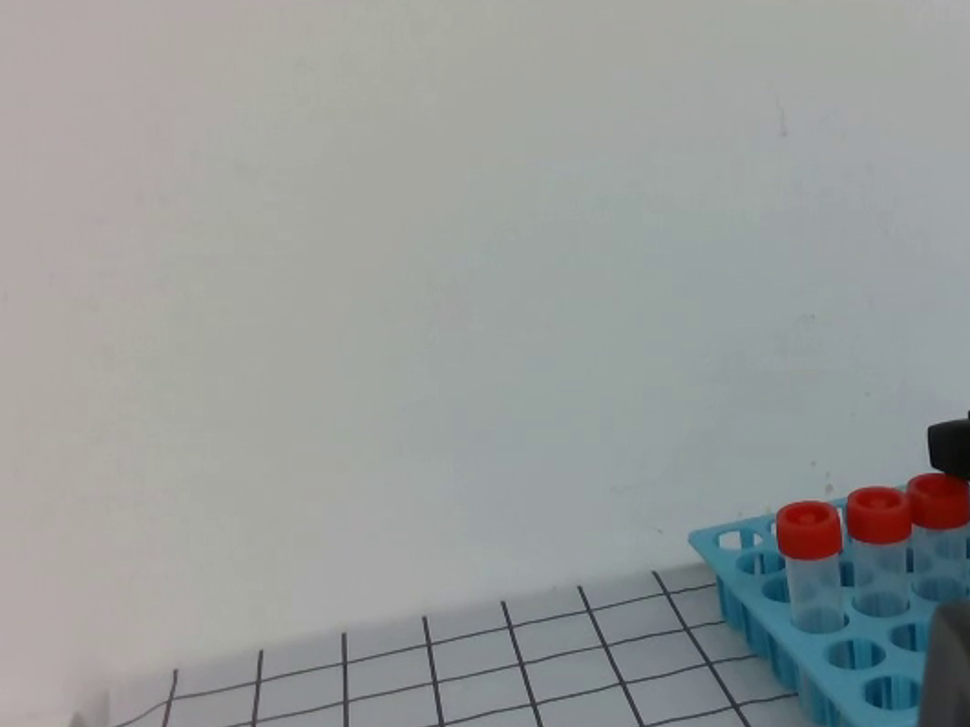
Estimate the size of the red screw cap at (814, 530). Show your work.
Real span ≈ 2.8 cm
Edge pixels: (777, 530), (839, 530)
Span in the image = 839 - 777 = 62 px
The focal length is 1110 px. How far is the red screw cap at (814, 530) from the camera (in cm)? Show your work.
Distance = focal length * real span / span in the image = 1110 * 2.8 / 62 = 50.1 cm
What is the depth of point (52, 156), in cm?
54.5
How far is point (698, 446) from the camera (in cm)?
66.3
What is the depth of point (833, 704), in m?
0.46
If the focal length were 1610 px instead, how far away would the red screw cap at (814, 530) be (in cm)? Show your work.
Distance = focal length * real span / span in the image = 1610 * 2.8 / 62 = 72.7 cm
